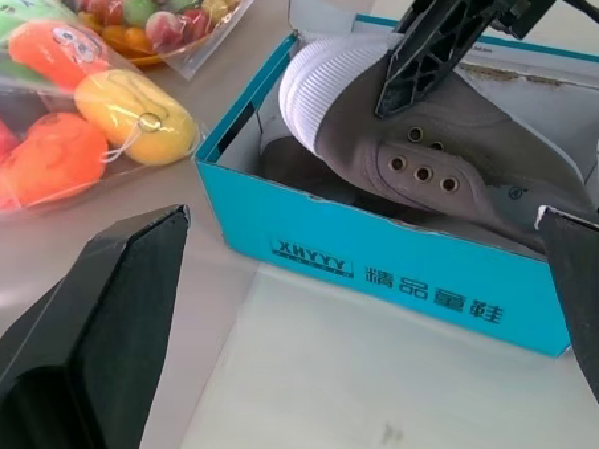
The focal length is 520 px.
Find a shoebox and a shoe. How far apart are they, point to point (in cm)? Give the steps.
Shoebox: at (468, 282), depth ≈ 25.4 cm
Shoe: at (452, 156), depth ≈ 23.4 cm
Offset across the image ≈ 6.1 cm
Depth offset = 25.4 − 23.4 = 2.0 cm
Straight-line distance = √(offset across the image² + depth offset²) = √(6.1² + 2.0²) = 6.4 cm
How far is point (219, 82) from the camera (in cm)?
44.9
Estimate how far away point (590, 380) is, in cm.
8.4
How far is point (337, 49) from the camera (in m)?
0.229
